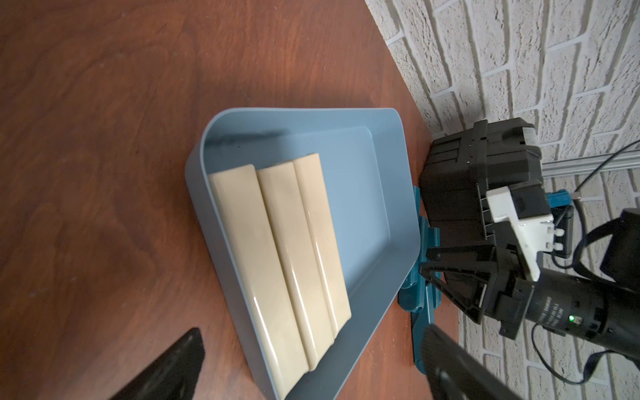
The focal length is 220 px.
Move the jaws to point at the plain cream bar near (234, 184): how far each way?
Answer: 4 centimetres to the left, then 4 centimetres up.
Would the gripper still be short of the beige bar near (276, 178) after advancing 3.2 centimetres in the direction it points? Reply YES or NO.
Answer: YES.
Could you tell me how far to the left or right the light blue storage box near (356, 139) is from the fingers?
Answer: 5 centimetres to the right.
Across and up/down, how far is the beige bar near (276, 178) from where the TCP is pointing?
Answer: 2 centimetres to the left, then 4 centimetres up.
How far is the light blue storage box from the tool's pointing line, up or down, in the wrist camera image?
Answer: 3 centimetres up.
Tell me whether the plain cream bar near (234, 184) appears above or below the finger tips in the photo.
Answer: Above.
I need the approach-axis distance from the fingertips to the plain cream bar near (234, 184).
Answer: 4 centimetres.
